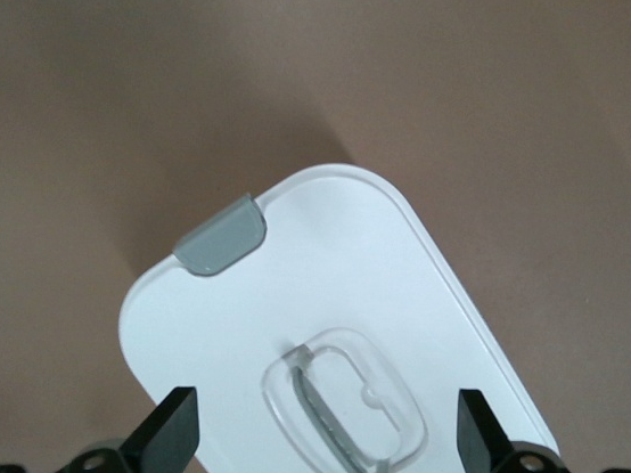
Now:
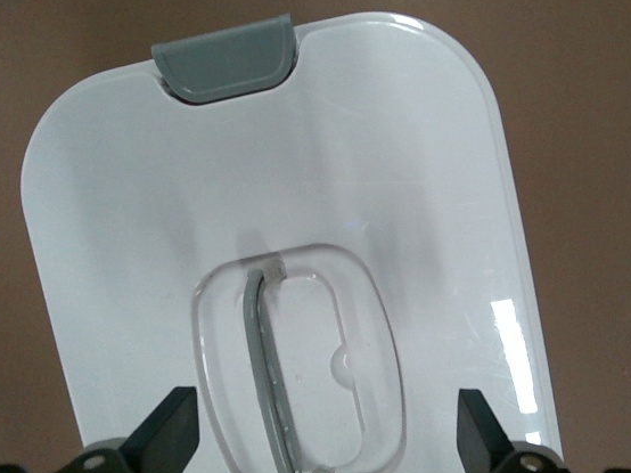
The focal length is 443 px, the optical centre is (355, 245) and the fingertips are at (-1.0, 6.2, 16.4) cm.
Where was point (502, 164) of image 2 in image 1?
[426, 243]
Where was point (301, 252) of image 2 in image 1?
[317, 338]
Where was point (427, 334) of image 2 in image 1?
[415, 359]
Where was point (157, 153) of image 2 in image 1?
[203, 312]
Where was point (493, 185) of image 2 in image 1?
[424, 257]
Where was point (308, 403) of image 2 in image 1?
[357, 426]
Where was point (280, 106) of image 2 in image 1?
[268, 255]
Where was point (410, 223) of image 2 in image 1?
[379, 298]
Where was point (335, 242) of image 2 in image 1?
[335, 325]
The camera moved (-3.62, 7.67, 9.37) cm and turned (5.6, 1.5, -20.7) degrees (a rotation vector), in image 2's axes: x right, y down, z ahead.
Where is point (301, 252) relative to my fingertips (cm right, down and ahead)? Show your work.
Same point in image 1: (317, 338)
Lens distortion: small
Corrected for the turn = (317, 338) rotated by (-5.6, -1.5, 20.7) degrees = (265, 361)
Shift in y = 361 - 252 = 109 px
Pixels from centre = 361 - 245 = 116 px
Depth = (focal length · move down - pixels from centre · move ahead) / shift = (443 · 7.67 - 116 · 9.37) / 109 = (3397.81 - 1086.92) / 109 = 2310.89 / 109 = 21.2 cm
Right of the camera = (x - centre x) · depth / focal length = (301 - 355) · 21.2 / 443 = -2.6 cm
Down from the camera = (y - centre y) · depth / focal length = (252 - 245) · 21.2 / 443 = 0.3 cm
From the fingertips = (right, down, depth) - fingertips = (-2.6, 0.3, 21.2) - (-1.0, 6.2, 16.4) = (-1.6, -5.9, 4.8) cm
Between the fingers? no
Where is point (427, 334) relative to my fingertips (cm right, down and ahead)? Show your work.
Same point in image 1: (415, 359)
Lens distortion: small
Corrected for the turn = (415, 359) rotated by (-5.6, -1.5, 20.7) degrees = (352, 418)
Shift in y = 418 - 334 = 84 px
Pixels from centre = 418 - 245 = 173 px
Depth = (focal length · move down - pixels from centre · move ahead) / shift = (443 · 7.67 - 173 · 9.37) / 84 = (3397.81 - 1621.01) / 84 = 1776.8 / 84 = 21.2 cm
Right of the camera = (x - centre x) · depth / focal length = (427 - 355) · 21.2 / 443 = 3.4 cm
Down from the camera = (y - centre y) · depth / focal length = (334 - 245) · 21.2 / 443 = 4.3 cm
From the fingertips = (right, down, depth) - fingertips = (3.4, 4.3, 21.2) - (-1.0, 6.2, 16.4) = (4.4, -1.9, 4.8) cm
Between the fingers? no
